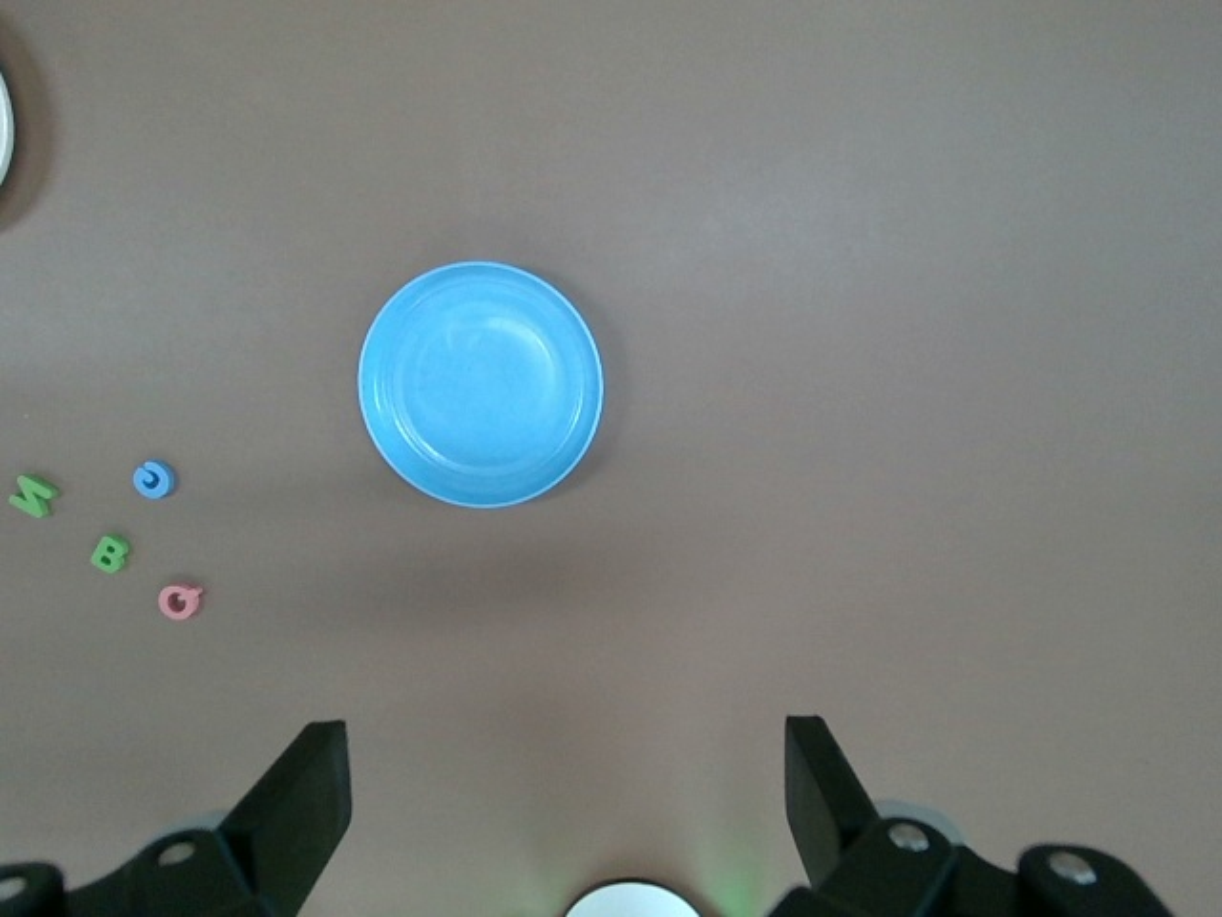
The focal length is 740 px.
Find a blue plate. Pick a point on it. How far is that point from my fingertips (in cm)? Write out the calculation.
Where the fingertips would meet: at (566, 730), depth ≈ 16.4 cm
Blue plate: at (482, 371), depth ≈ 61.2 cm
Forward = object depth - fingertip depth = 61.2 - 16.4 = 44.8 cm
Right of the fingertips ≈ -9.9 cm
Down from the fingertips ≈ -13.4 cm
Total distance = √(forward² + right² + down²) = √(44.8² + (-9.9)² + (-13.4)²) = 47.8 cm
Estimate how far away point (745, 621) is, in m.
0.65
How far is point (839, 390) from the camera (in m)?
0.61
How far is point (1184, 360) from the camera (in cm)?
59.2
